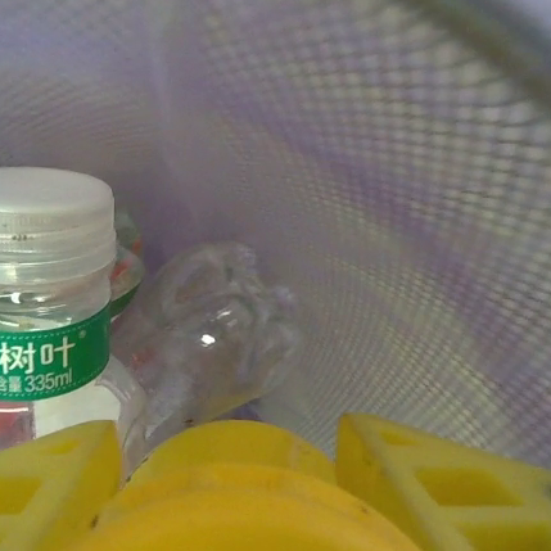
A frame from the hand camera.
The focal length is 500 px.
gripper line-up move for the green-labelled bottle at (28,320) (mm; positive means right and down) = (-44, -10)
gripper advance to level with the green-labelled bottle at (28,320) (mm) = 25
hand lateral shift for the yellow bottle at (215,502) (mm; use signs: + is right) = -2
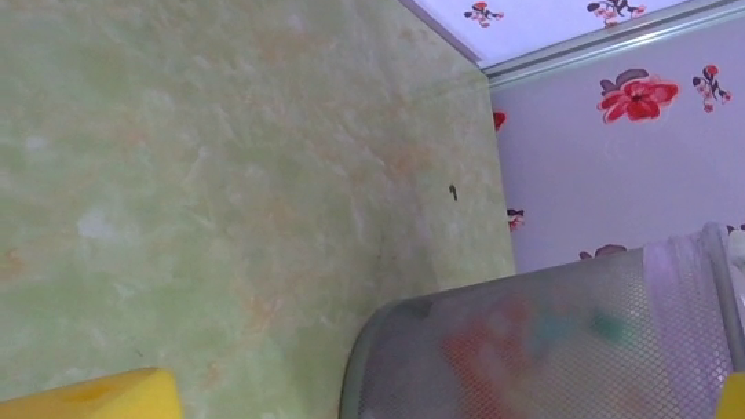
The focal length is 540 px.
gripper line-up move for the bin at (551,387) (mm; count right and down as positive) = (62, 185)
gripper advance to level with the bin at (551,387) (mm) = 157
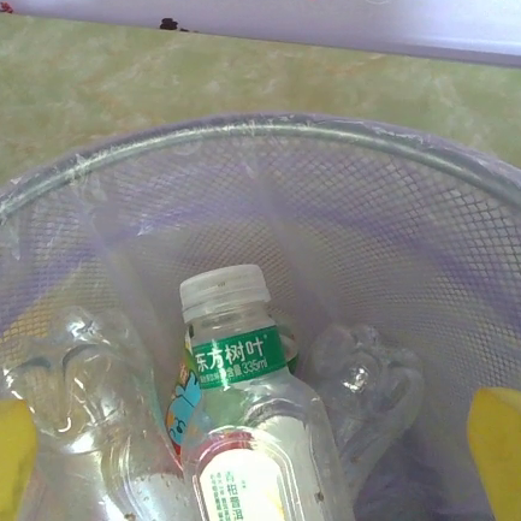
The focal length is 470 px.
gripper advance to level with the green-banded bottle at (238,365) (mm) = 85
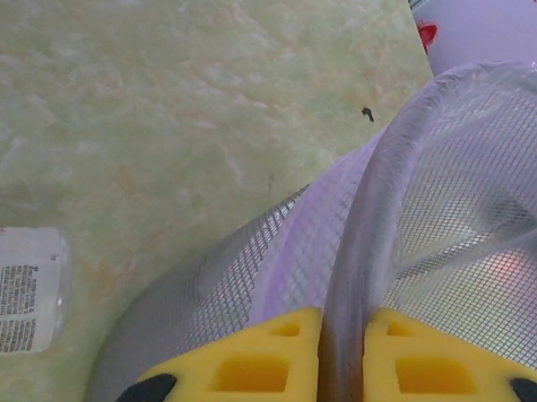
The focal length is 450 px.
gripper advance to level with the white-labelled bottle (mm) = 90
